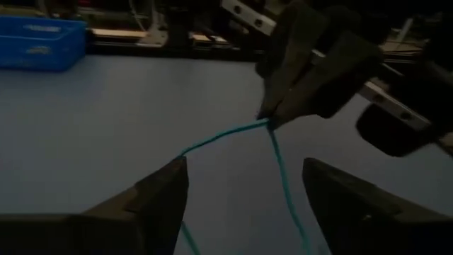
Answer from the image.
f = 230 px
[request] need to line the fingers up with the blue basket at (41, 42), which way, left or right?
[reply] Left
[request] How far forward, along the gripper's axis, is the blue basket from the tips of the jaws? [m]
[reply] 0.267 m
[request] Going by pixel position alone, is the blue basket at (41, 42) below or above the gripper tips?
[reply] Above
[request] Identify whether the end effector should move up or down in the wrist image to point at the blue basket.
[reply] Up
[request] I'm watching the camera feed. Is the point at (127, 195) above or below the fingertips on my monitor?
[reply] Below
